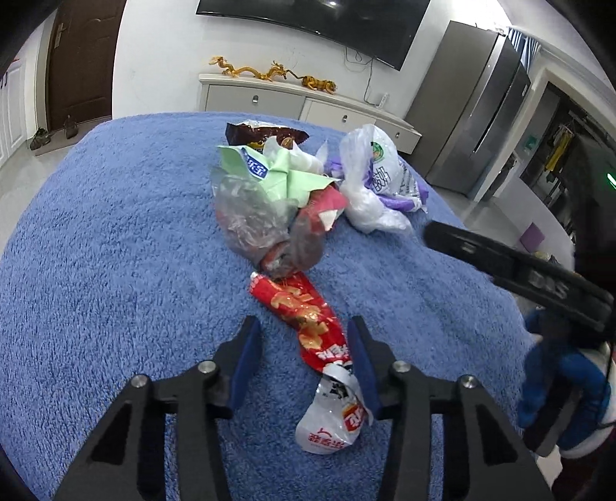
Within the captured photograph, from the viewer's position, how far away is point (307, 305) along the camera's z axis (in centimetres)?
12.7

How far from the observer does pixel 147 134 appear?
232 millimetres

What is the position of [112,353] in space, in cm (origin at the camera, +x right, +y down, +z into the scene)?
(-10.1, 4.9, 8.6)

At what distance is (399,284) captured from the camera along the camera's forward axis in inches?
7.21

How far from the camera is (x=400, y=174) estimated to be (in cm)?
22.7

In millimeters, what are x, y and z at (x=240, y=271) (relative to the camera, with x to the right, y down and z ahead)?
(-41, 8, 147)

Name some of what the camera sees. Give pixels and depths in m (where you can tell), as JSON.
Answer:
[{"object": "steel fridge", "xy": [477, 112], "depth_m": 1.261}, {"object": "blue fuzzy cloth", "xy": [116, 251], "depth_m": 0.124}, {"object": "dark brown snack bag", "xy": [266, 133]}, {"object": "crumpled clear plastic bag", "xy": [250, 216]}, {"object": "green paper wrapper", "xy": [285, 174], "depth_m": 0.173}]

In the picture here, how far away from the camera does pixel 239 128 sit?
0.218 m

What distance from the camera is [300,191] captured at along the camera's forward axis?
0.173 metres

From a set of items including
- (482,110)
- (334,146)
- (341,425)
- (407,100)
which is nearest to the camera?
(341,425)

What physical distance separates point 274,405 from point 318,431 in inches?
1.00

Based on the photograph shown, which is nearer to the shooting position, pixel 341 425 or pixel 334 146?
pixel 341 425

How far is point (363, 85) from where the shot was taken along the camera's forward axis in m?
1.471

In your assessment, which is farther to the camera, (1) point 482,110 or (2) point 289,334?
(1) point 482,110

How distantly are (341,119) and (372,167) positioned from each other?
145.6cm

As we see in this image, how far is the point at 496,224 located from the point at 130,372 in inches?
125.28

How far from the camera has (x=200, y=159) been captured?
0.219 metres

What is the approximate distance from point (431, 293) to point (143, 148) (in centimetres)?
34.5
